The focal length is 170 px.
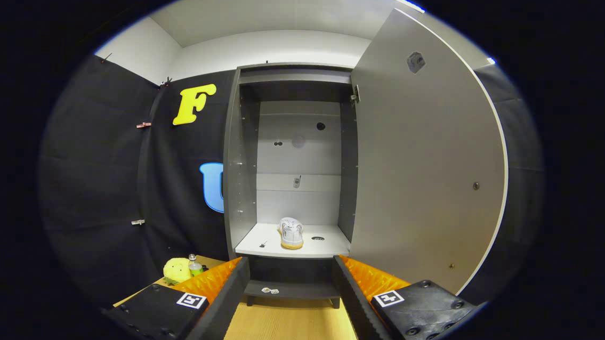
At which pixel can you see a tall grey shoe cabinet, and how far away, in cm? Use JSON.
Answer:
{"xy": [239, 162], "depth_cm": 48.6}

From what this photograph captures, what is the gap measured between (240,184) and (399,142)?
434mm

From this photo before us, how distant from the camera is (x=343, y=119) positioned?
660 millimetres

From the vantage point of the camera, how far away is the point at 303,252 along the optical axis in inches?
16.98

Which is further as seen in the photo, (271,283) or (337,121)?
(337,121)

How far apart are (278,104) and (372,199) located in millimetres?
607

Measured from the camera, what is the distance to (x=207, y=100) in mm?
810

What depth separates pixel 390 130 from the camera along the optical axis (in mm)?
288

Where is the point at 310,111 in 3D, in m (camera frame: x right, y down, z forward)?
(0.037, -0.293, 0.724)

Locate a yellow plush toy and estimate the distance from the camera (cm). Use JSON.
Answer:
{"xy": [177, 269], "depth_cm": 45.0}

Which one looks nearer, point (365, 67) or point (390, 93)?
point (390, 93)

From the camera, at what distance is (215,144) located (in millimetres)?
800

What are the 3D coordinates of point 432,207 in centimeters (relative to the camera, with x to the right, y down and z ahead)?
(16.9, 4.9, 17.5)

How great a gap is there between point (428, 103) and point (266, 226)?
0.68 m

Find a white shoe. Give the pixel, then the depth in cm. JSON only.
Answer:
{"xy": [292, 233], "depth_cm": 46.0}

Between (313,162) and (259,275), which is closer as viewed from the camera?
(259,275)

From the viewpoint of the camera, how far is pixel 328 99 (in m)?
0.66

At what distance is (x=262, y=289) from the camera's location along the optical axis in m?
0.42

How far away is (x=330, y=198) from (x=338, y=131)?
327mm

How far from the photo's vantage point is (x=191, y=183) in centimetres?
78.2
